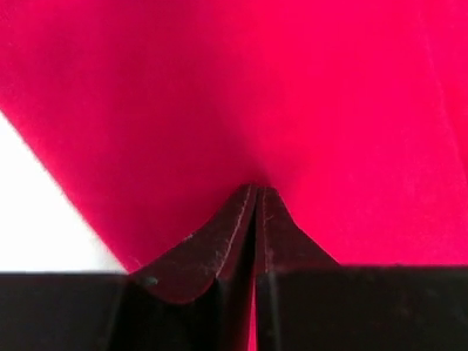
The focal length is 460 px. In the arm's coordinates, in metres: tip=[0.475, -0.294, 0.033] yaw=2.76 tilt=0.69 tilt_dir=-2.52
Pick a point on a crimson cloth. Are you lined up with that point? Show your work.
Crimson cloth: pixel (405, 41)
Spot straight below the gripper: (257, 194)
Error right in the image ≈ 0.047 m
Error up in the image ≈ 0.048 m
Image right, in the arm's axes = (cos(yaw), sin(yaw)) = (cos(2.76), sin(2.76)) = (-0.928, 0.372)
Image up, in the arm's axes = (-sin(yaw), cos(yaw)) = (-0.372, -0.928)
Move = error right × image right + error up × image up = 0.047 × (-0.928, 0.372) + 0.048 × (-0.372, -0.928) = (-0.061, -0.027) m
Goal = tip + move = (0.475, -0.294) + (-0.061, -0.027) = (0.414, -0.321) m
Length of the move = √((-0.061)² + (-0.027)²) = 0.067 m
Lined up (within 0.02 m)? 0.067 ≥ 0.02, so no
